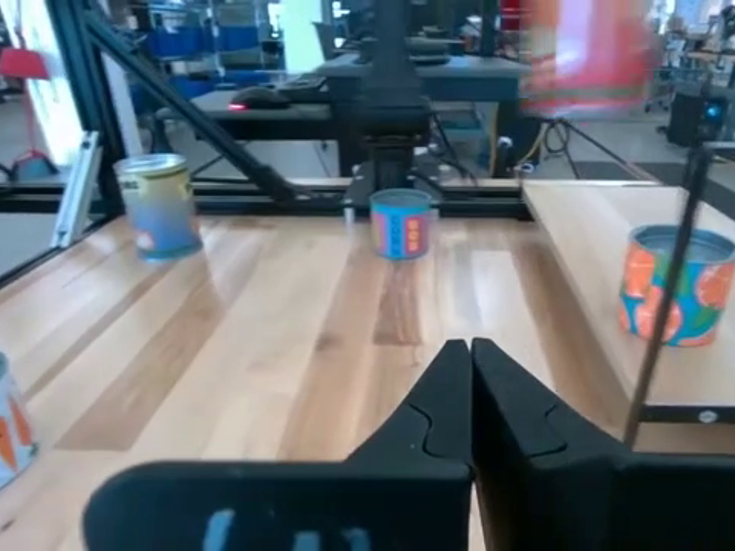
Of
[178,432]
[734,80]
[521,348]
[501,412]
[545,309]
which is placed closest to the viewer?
[501,412]

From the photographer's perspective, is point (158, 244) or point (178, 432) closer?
point (178, 432)

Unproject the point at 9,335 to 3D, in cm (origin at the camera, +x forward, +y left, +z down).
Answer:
(43.9, 29.7, 5.1)

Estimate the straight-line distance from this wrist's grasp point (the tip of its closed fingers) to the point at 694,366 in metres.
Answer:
0.25

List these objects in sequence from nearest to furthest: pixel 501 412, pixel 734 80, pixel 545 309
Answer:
pixel 501 412 < pixel 545 309 < pixel 734 80

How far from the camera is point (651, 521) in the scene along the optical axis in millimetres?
34

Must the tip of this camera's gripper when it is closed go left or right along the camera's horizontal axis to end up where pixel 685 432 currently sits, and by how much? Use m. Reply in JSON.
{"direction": "right", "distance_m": 0.173}

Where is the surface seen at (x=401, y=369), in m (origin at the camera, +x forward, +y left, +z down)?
(0.371, -0.026, 0.071)

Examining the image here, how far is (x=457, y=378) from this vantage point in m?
0.08

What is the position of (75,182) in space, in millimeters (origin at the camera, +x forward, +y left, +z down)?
(631, 350, -112)

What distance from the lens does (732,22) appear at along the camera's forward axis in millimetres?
3405

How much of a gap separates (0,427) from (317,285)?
268 millimetres

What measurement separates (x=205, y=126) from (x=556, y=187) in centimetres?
45.5

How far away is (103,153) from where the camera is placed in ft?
2.21

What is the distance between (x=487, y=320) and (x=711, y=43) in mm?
4370

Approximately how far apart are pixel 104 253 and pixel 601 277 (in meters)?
0.53

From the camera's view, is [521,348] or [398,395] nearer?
[398,395]

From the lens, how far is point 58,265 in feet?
1.86

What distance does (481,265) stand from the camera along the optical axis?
52.3cm

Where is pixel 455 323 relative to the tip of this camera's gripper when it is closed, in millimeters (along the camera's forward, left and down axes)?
(316, -56, 23)

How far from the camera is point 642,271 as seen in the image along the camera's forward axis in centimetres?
30.1

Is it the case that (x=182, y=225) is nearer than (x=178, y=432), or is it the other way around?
(x=178, y=432)

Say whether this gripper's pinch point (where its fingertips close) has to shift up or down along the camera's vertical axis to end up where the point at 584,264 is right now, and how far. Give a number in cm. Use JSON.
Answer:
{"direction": "up", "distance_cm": 2.9}

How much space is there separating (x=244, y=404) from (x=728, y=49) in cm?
454.0

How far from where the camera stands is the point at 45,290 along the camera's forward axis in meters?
0.51

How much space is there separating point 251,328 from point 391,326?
4.67 inches

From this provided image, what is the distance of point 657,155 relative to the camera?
11.624 ft
